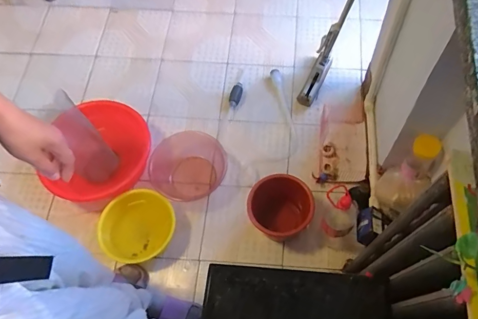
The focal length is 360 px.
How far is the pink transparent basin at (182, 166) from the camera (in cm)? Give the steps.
Endpoints: (148, 165), (227, 165)
Actual size ~ 29.4 cm
Apparent size = 227 - 148 = 79 px
Distance = focal length * actual size / apparent size = 360 * 29.4 / 79 = 134.0 cm
